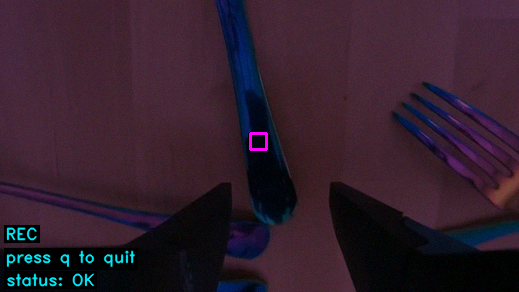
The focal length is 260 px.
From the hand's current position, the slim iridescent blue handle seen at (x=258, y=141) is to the left.
